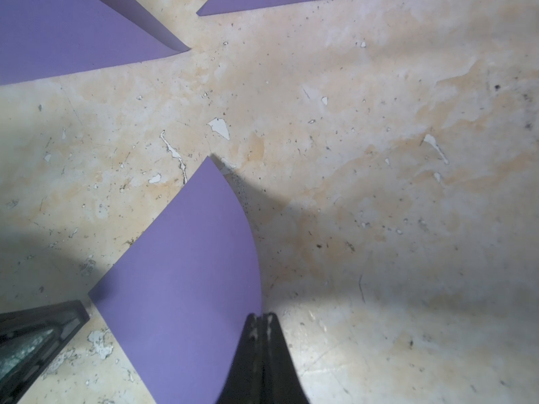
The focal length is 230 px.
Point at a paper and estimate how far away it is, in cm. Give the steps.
Location: (188, 273)
Edge pixels: (134, 367), (251, 234)
Size in the image = sqrt((251 - 134)**2 + (367 - 234)**2) = 177 px
Real size ~ 13.0 cm
Depth = focal length * real size / size in the image = 230 * 13.0 / 177 = 16.9 cm
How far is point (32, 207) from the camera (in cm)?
20.5
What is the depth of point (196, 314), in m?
0.158
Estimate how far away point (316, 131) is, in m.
0.158
